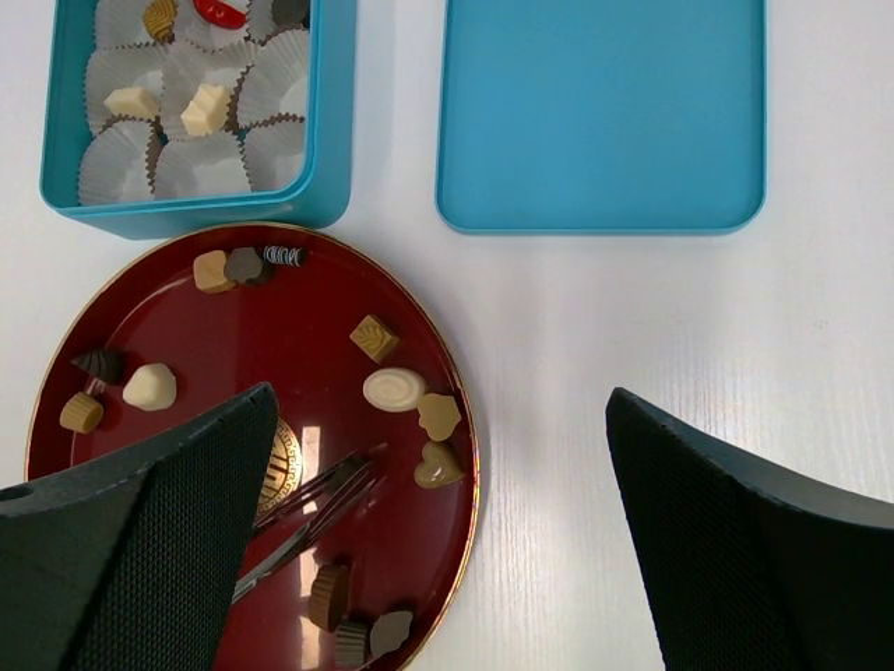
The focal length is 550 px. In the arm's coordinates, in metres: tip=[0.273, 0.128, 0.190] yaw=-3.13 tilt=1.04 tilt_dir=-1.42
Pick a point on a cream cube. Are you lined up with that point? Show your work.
Cream cube: pixel (203, 118)
Going straight down, the gripper lands at: (515, 409)
Gap right in the image ≈ -0.199 m
Gap up in the image ≈ 0.189 m
Image right, in the arm's axes = (cos(yaw), sin(yaw)) = (cos(-3.13), sin(-3.13)) = (-1.000, -0.012)
Image up, in the arm's axes = (-sin(yaw), cos(yaw)) = (0.012, -1.000)
Move = gap right × image right + gap up × image up = -0.199 × (-1.000, -0.012) + 0.189 × (0.012, -1.000) = (0.201, -0.187) m
New position = tip + move = (0.273, 0.128) + (0.201, -0.187) = (0.474, -0.059) m
Length of the move = √(0.201² + (-0.187)²) = 0.275 m
Lined up (within 0.02 m)? 0.275 ≥ 0.02, so no
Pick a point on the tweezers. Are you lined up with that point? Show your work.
Tweezers: pixel (361, 481)
Going straight down, the gripper lands at: (515, 409)
Gap right in the image ≈ -0.095 m
Gap up in the image ≈ -0.043 m
Image right, in the arm's axes = (cos(yaw), sin(yaw)) = (cos(-3.13), sin(-3.13)) = (-1.000, -0.012)
Image up, in the arm's axes = (-sin(yaw), cos(yaw)) = (0.012, -1.000)
Move = gap right × image right + gap up × image up = -0.095 × (-1.000, -0.012) + (-0.043) × (0.012, -1.000) = (0.094, 0.044) m
New position = tip + move = (0.273, 0.128) + (0.094, 0.044) = (0.367, 0.172) m
Length of the move = √(0.094² + 0.044²) = 0.104 m
Lined up (within 0.02 m)? 0.104 ≥ 0.02, so no
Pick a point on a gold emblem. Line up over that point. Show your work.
Gold emblem: pixel (284, 469)
Going straight down, the gripper lands at: (515, 409)
Gap right in the image ≈ -0.145 m
Gap up in the image ≈ -0.037 m
Image right, in the arm's axes = (cos(yaw), sin(yaw)) = (cos(-3.13), sin(-3.13)) = (-1.000, -0.012)
Image up, in the arm's axes = (-sin(yaw), cos(yaw)) = (0.012, -1.000)
Move = gap right × image right + gap up × image up = -0.145 × (-1.000, -0.012) + (-0.037) × (0.012, -1.000) = (0.145, 0.039) m
New position = tip + move = (0.273, 0.128) + (0.145, 0.039) = (0.418, 0.167) m
Length of the move = √(0.145² + 0.039²) = 0.150 m
Already lined up (within 0.02 m)? 0.150 ≥ 0.02, so no
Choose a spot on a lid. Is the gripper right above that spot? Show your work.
Lid: pixel (597, 115)
Going straight down, the gripper lands at: (515, 409)
Gap right in the image ≈ 0.052 m
Gap up in the image ≈ 0.176 m
Image right, in the arm's axes = (cos(yaw), sin(yaw)) = (cos(-3.13), sin(-3.13)) = (-1.000, -0.012)
Image up, in the arm's axes = (-sin(yaw), cos(yaw)) = (0.012, -1.000)
Move = gap right × image right + gap up × image up = 0.052 × (-1.000, -0.012) + 0.176 × (0.012, -1.000) = (-0.050, -0.177) m
New position = tip + move = (0.273, 0.128) + (-0.050, -0.177) = (0.223, -0.049) m
Length of the move = √((-0.050)² + (-0.177)²) = 0.184 m
Lined up (within 0.02 m)? 0.184 ≥ 0.02, so no
